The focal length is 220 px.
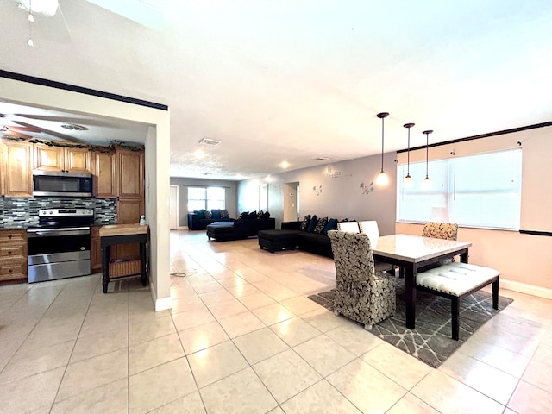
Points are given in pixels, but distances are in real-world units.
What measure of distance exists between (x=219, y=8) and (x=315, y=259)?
471cm

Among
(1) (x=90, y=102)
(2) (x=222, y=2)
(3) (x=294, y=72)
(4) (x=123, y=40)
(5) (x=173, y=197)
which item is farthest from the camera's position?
(5) (x=173, y=197)

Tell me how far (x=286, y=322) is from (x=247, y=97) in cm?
247

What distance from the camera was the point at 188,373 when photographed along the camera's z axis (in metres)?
1.70

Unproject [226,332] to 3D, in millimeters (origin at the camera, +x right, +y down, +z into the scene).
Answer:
(-495, 1254, 2230)

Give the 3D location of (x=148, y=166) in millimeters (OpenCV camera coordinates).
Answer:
(-1928, -621, 3383)

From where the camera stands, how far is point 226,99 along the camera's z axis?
248 centimetres

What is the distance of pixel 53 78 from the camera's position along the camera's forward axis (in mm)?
2078

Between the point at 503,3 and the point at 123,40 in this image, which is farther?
the point at 123,40

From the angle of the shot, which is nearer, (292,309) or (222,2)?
(222,2)

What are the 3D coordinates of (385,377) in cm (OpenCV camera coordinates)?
(82, 127, 167)

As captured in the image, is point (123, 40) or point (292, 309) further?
point (292, 309)

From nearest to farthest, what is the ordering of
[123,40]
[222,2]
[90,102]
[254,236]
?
[222,2], [123,40], [90,102], [254,236]

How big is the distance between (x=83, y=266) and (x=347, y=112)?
4713 mm

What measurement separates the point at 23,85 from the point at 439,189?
5.90m

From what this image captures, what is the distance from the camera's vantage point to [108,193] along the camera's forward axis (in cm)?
393

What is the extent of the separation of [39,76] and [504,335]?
5052 mm

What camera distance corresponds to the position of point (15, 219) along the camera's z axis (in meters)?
3.53

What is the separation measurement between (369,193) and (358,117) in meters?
2.82

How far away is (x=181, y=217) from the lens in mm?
10188

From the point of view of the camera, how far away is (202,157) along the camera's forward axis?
5641 millimetres

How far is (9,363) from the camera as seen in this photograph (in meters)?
1.77

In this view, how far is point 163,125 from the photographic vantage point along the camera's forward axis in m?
2.66
